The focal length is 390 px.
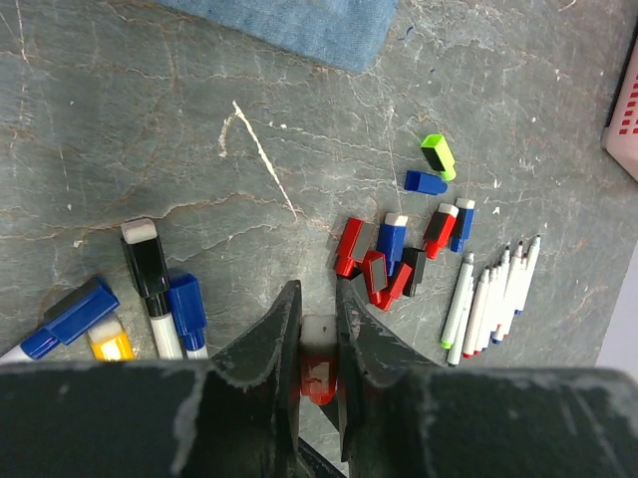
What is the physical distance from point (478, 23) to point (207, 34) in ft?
0.66

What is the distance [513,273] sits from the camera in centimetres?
37.1

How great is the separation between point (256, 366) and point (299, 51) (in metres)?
0.14

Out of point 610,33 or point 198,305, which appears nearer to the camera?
point 198,305

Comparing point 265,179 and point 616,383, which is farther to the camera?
point 265,179

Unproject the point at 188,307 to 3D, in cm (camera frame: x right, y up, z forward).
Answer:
(-5.9, -3.0, 16.9)

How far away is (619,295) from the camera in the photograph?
2.192 feet

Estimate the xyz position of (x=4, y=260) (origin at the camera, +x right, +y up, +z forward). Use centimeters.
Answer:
(-11.2, -0.8, 13.5)

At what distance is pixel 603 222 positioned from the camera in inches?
20.78

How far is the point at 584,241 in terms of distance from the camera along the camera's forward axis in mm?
498

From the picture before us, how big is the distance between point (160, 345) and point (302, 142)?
0.12 m

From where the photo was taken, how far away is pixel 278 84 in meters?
0.18

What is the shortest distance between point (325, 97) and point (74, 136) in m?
0.12

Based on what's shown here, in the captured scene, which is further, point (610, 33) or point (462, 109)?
point (610, 33)

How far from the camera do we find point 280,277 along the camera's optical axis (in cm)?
21.0

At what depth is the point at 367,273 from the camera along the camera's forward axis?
0.782ft

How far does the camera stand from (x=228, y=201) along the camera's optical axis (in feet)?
0.60

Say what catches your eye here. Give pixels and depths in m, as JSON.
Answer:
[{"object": "green cap", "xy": [437, 154], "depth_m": 0.252}, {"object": "blue cap", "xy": [426, 182], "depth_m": 0.250}]
